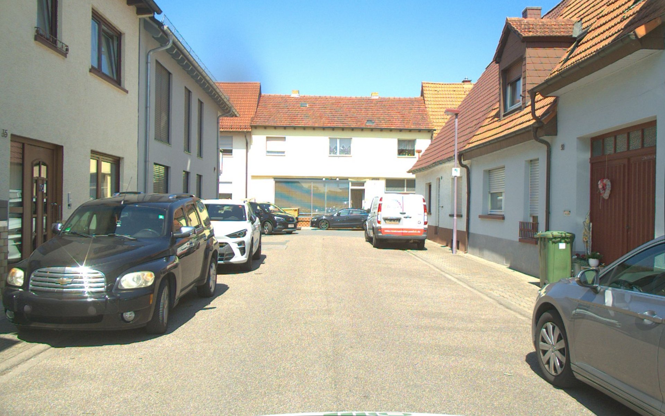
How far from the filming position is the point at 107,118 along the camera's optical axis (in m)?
12.5

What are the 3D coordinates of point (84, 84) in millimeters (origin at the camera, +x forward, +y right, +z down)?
(11268, -5103, -2311)

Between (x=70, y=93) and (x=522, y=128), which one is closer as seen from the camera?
(x=70, y=93)

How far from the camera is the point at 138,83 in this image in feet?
47.7

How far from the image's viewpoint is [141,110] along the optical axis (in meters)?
14.8

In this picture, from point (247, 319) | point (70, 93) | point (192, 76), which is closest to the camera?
point (247, 319)

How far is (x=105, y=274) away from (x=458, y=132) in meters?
18.1

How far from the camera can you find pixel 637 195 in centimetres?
933

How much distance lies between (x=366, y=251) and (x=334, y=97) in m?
25.8

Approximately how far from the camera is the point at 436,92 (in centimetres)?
4218

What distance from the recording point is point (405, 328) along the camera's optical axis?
7.03 meters

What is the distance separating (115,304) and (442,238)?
17828mm

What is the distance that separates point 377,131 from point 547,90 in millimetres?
27274

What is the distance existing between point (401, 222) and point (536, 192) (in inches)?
263

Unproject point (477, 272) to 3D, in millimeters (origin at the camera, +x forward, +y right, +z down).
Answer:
(13262, 3300, 1532)

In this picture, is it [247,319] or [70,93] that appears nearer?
[247,319]

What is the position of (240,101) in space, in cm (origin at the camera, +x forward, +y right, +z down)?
(4056, -705, -715)

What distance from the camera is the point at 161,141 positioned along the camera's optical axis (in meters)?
17.0

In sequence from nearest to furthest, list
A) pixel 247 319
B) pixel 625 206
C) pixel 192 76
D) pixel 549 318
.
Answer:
pixel 549 318 < pixel 247 319 < pixel 625 206 < pixel 192 76

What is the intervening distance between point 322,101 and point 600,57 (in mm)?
33927

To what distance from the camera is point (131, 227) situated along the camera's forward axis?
833 centimetres

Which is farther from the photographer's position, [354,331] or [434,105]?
[434,105]

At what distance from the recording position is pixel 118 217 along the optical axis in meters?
7.37
